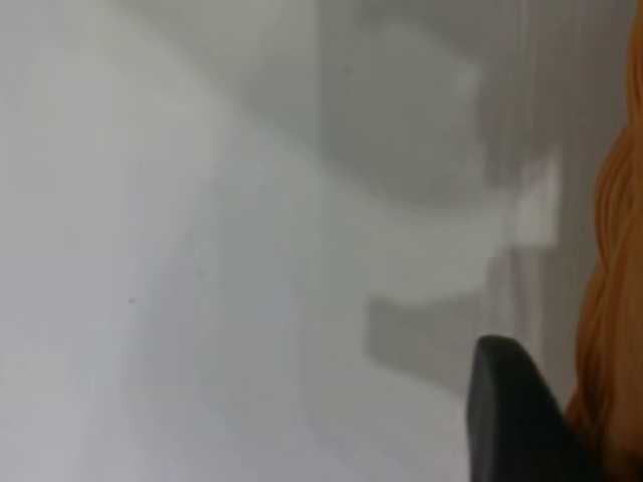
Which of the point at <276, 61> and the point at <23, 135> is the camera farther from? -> point at <23, 135>
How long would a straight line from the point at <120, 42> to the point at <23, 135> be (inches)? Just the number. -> 2.3
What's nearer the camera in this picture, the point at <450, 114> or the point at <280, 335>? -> point at <450, 114>
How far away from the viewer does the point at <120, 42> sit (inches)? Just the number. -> 8.7
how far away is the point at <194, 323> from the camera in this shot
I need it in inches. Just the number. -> 9.1
